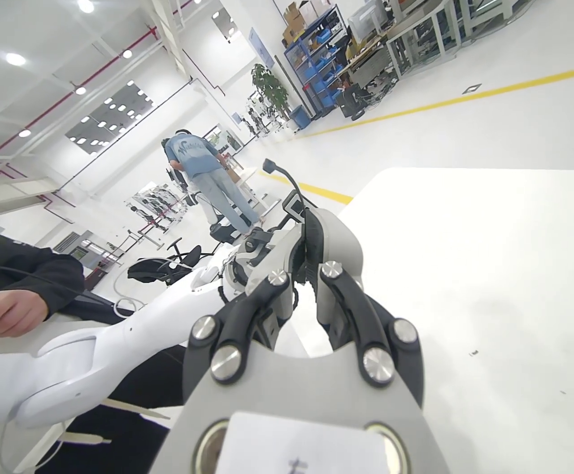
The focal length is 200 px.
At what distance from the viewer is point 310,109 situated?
5250 mm

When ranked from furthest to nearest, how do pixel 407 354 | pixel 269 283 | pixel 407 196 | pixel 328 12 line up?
pixel 328 12 → pixel 407 196 → pixel 269 283 → pixel 407 354

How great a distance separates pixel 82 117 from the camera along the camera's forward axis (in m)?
4.737

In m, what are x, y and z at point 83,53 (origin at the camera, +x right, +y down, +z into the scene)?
(-4.462, -3.392, 3.997)

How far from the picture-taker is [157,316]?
31.8cm

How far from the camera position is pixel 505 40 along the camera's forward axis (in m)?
2.246

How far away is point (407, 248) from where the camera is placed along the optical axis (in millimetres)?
456

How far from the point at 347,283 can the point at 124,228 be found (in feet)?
23.454

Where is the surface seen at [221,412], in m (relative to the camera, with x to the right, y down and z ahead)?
(-0.021, 0.049, 0.051)

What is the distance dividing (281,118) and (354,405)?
6.625 meters

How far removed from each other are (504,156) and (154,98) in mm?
7316

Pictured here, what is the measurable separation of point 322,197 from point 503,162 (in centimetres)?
154.3

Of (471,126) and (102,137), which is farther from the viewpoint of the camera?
(102,137)

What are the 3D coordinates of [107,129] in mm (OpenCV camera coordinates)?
(-4994, -2327, 5081)

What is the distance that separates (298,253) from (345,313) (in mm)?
42

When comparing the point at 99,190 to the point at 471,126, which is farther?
the point at 99,190

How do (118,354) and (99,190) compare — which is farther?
(99,190)

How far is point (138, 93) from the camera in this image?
16.997ft

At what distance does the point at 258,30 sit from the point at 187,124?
3.076m

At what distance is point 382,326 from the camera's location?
6.8cm

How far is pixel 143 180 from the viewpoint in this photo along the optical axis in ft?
17.668

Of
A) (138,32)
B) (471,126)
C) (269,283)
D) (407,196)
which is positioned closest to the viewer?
(269,283)

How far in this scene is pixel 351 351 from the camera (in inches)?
2.46
